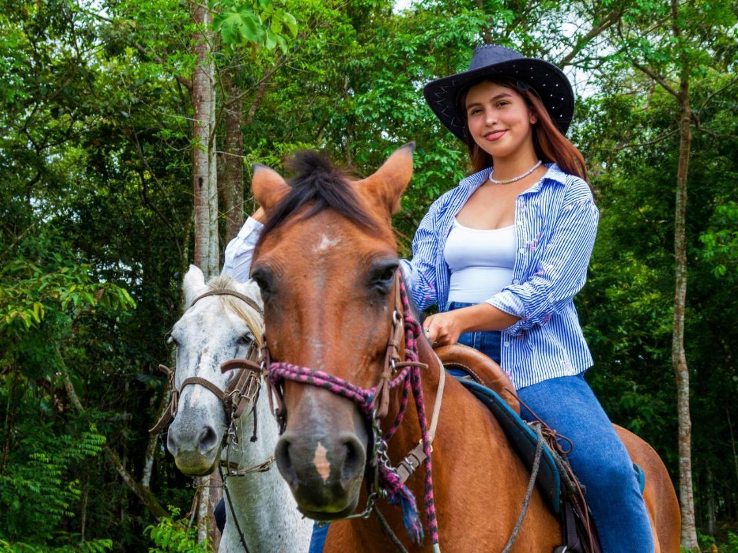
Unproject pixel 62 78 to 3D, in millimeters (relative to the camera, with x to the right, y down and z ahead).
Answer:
(-4932, -3187, 11782)

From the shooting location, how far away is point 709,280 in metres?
13.9

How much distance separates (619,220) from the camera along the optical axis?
1470 cm

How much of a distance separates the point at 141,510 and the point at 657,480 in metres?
12.0

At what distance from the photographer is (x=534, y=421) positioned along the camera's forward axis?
2.52 m

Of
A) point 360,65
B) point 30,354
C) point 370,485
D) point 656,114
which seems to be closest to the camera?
point 370,485

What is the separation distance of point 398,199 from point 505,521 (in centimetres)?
99

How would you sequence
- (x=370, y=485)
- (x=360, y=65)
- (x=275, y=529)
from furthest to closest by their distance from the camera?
(x=360, y=65), (x=275, y=529), (x=370, y=485)

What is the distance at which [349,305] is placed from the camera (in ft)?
5.42

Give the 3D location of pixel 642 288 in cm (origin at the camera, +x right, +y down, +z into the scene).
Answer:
(568, 26, 1523)

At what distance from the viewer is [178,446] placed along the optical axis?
11.0ft

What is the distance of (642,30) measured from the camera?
13.5 m

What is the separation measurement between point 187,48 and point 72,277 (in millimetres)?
3046

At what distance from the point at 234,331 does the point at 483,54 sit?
1.82 metres

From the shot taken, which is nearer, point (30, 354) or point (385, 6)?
point (30, 354)

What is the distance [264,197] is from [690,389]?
50.1ft

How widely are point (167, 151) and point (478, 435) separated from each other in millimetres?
12032

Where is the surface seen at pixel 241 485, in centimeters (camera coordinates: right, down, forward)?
(-65, 106, 373)

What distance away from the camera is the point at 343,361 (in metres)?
1.59

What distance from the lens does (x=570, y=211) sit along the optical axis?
2647mm

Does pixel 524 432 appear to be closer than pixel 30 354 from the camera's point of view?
Yes

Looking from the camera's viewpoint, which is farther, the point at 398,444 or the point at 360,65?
the point at 360,65

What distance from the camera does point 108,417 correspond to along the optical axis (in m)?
12.6
